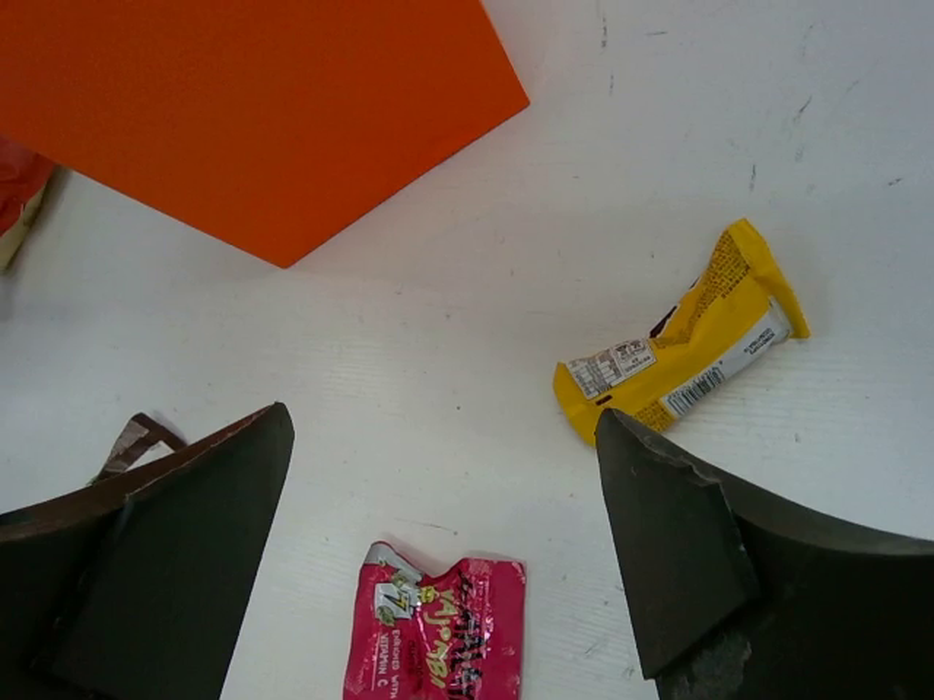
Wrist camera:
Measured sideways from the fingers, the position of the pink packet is 0.009 m left.
